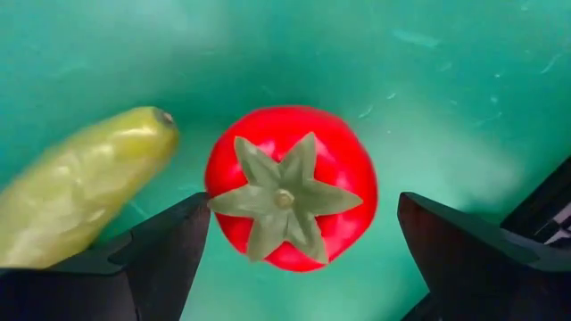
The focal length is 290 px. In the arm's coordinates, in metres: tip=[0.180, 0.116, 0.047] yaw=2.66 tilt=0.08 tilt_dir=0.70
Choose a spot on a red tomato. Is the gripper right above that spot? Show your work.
Red tomato: pixel (290, 201)
Going straight down, the gripper lands at: (312, 208)
Gap right in the picture ≈ -0.008 m
Gap up in the picture ≈ 0.011 m
Picture right, in the arm's axes = (cos(yaw), sin(yaw)) = (cos(2.66), sin(2.66)) = (-0.886, 0.463)
Picture up, in the arm's axes = (-sin(yaw), cos(yaw)) = (-0.463, -0.886)
Move = gap right × picture right + gap up × picture up = -0.008 × (-0.886, 0.463) + 0.011 × (-0.463, -0.886) = (0.002, -0.013) m
Goal = tip + move = (0.180, 0.116) + (0.002, -0.013) = (0.182, 0.103) m
Distance to move = √(0.002² + (-0.013)²) = 0.013 m
Lined up (within 0.02 m)? 0.013 < 0.02, so yes
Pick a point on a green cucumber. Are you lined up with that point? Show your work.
Green cucumber: pixel (80, 193)
Going straight down, the gripper lands at: (312, 208)
Gap right in the picture ≈ -0.097 m
Gap up in the picture ≈ -0.001 m
Picture right, in the arm's axes = (cos(yaw), sin(yaw)) = (cos(2.66), sin(2.66)) = (-0.886, 0.463)
Picture up, in the arm's axes = (-sin(yaw), cos(yaw)) = (-0.463, -0.886)
Move = gap right × picture right + gap up × picture up = -0.097 × (-0.886, 0.463) + (-0.001) × (-0.463, -0.886) = (0.086, -0.044) m
Goal = tip + move = (0.180, 0.116) + (0.086, -0.044) = (0.266, 0.072) m
Distance to move = √(0.086² + (-0.044)²) = 0.097 m
Lined up (within 0.02 m)? 0.097 ≥ 0.02, so no
